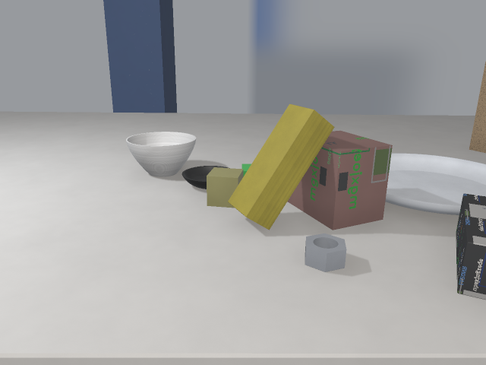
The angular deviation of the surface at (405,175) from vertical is 90°.
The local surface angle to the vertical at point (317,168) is 0°.
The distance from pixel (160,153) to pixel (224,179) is 14.5 cm.
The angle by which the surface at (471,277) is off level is 90°.
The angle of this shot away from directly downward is 72°.
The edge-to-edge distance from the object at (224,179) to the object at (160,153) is 8.9 cm.
